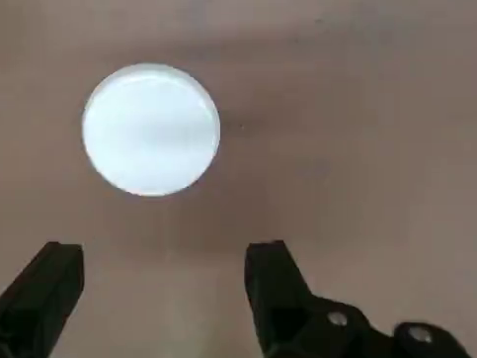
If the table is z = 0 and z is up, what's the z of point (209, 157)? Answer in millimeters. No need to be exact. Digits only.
19

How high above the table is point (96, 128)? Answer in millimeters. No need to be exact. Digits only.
23

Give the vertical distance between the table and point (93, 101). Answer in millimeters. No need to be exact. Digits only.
18

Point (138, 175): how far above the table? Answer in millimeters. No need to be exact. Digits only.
24

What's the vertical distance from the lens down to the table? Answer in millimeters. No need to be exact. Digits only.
488

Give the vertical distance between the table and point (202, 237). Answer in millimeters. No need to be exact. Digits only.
0

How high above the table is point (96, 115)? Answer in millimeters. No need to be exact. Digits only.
23

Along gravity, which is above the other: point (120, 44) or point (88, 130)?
point (88, 130)

